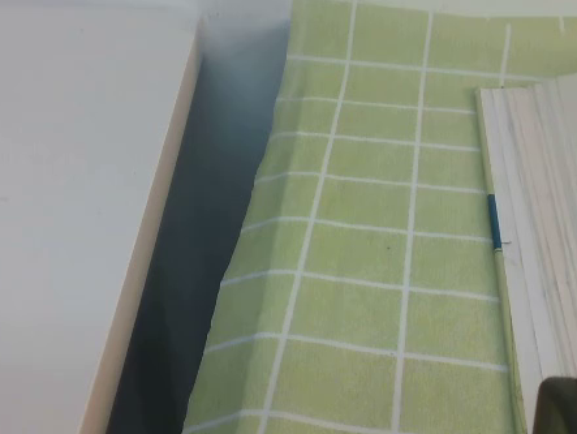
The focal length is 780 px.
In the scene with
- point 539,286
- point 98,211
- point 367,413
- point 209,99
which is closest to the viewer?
point 367,413

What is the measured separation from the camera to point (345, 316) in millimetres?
341

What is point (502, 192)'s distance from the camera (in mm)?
408

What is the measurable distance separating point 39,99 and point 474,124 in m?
0.270

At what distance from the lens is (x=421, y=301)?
13.67 inches

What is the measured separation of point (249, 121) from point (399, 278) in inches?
12.78

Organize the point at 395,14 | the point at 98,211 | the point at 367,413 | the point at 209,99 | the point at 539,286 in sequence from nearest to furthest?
the point at 367,413
the point at 539,286
the point at 98,211
the point at 395,14
the point at 209,99

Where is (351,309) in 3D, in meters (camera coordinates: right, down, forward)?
(0.027, 0.041, 0.345)

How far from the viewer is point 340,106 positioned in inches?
19.19

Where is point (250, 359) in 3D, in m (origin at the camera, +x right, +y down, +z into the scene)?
(-0.016, 0.059, 0.325)

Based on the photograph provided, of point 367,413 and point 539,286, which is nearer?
point 367,413

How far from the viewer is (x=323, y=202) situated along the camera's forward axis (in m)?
0.408

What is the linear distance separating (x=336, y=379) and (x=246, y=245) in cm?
10.2

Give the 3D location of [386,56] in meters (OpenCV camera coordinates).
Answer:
(0.065, -0.107, 0.528)

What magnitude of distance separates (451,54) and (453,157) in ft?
0.384

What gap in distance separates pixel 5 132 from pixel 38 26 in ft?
0.462

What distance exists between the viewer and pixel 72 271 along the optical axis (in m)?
0.376

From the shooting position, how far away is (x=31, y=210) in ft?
1.357

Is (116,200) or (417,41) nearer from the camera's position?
(116,200)

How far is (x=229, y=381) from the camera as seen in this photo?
0.320 meters

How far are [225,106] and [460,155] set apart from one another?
0.855 ft

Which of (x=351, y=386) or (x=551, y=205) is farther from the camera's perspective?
(x=551, y=205)

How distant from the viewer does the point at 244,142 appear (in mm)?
668
